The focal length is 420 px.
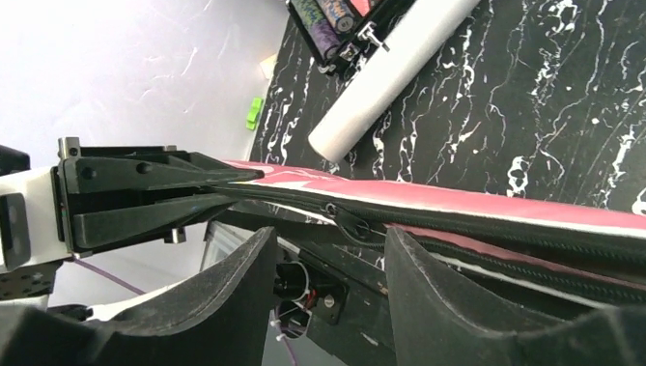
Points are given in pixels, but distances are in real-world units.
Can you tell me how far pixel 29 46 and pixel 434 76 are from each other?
1.983 ft

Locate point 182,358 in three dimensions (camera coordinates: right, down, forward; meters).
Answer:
(-0.019, 0.024, 0.058)

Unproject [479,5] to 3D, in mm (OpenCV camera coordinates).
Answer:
(211, -239, 552)

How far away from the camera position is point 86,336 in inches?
1.63

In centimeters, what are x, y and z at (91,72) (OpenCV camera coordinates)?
(-38.5, -18.3, 69.9)

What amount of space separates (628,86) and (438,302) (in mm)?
467

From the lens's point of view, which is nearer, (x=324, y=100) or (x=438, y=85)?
(x=438, y=85)

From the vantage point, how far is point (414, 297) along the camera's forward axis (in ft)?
0.30

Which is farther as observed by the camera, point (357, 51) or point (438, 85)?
point (357, 51)

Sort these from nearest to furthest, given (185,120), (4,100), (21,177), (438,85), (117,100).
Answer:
(21,177), (438,85), (4,100), (117,100), (185,120)

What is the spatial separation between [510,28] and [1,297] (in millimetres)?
611

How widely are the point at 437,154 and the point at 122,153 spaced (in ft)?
1.31

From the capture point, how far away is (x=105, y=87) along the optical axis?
2.360 feet

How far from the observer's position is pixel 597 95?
1.443ft

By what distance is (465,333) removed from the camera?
0.06 meters

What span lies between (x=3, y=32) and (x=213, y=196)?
54.9 cm

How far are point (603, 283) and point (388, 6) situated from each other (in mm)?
572

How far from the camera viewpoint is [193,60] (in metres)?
0.81

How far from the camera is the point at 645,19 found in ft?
1.37

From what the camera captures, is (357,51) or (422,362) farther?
(357,51)

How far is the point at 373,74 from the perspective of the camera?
1.931ft

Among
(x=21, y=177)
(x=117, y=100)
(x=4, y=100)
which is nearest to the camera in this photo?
(x=21, y=177)

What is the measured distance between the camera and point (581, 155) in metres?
0.44
